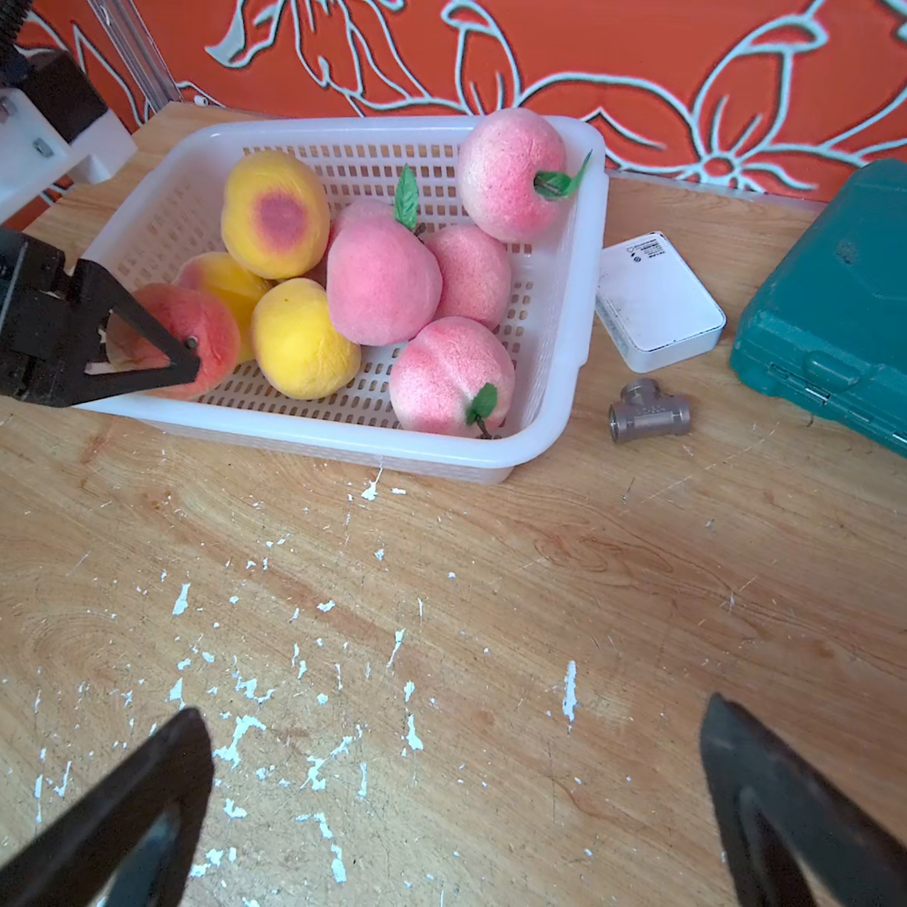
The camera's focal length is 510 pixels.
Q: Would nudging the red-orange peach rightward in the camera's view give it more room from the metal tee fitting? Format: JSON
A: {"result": "no"}
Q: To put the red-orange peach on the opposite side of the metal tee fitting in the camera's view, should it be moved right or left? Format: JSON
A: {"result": "right"}
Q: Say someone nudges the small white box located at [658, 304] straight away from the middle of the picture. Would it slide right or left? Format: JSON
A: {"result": "right"}
